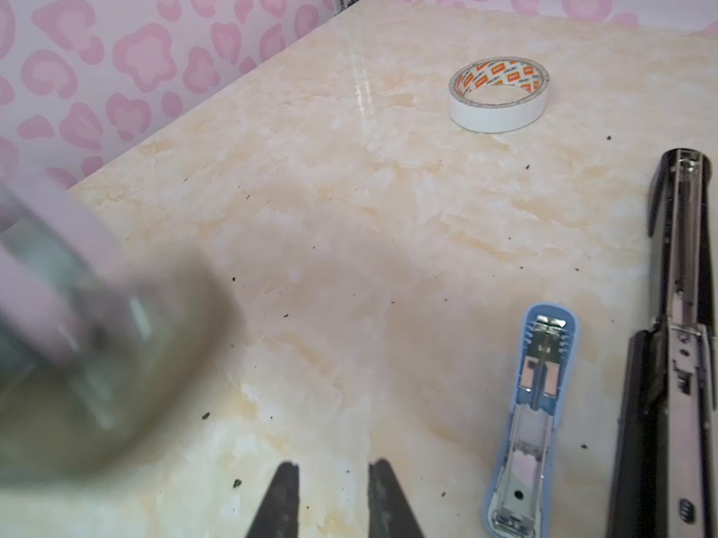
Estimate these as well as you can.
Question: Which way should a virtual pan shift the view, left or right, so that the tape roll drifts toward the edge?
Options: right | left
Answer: left

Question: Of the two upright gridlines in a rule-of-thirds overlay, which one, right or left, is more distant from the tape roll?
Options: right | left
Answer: left

